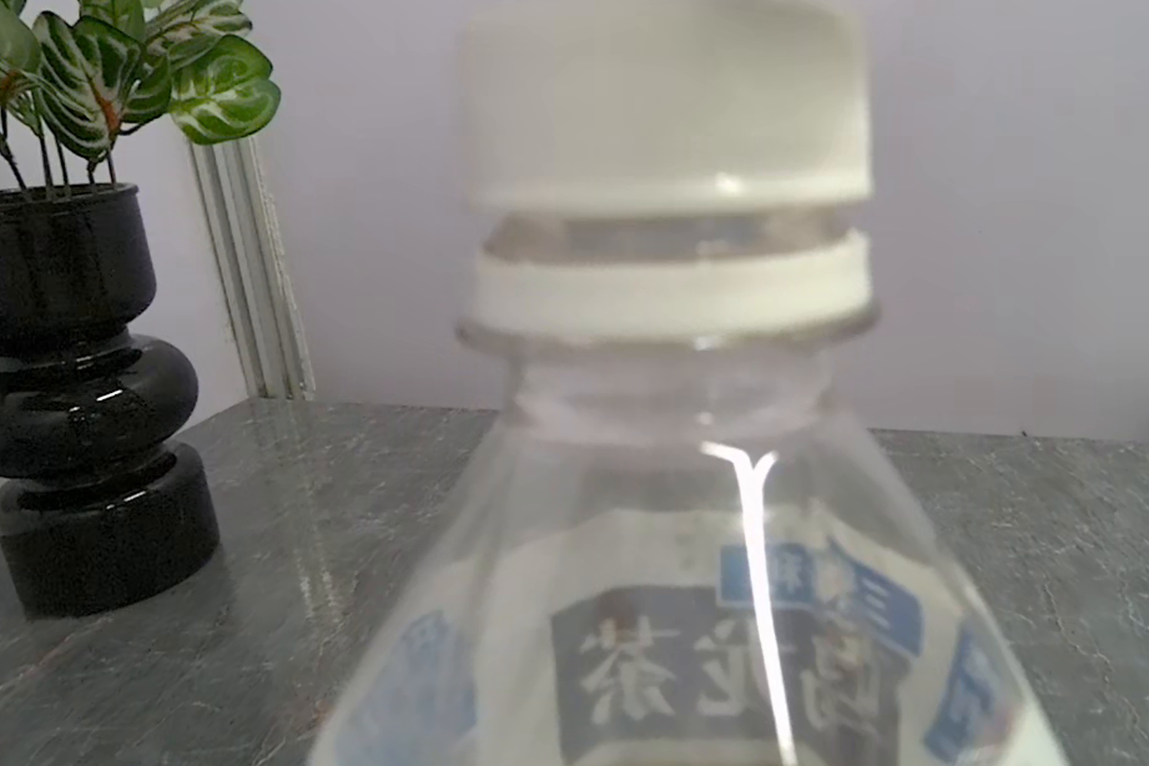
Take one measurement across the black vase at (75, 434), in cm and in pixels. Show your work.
Physical span ≈ 18.0 cm
Edge pixels: (21, 194), (114, 608)
Span in pixels = √((114 − 21)² + (608 − 194)²) = 424 px
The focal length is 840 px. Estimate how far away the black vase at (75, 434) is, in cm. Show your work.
Distance = focal length × physical span / span in pixels = 840 × 18.0 / 424 = 35.7 cm
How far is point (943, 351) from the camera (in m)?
0.599
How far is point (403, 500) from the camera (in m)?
0.493
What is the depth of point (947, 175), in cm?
56.2
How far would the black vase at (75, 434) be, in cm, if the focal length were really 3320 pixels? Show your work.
Distance = focal length × physical span / span in pixels = 3320 × 18.0 / 424 = 140.9 cm
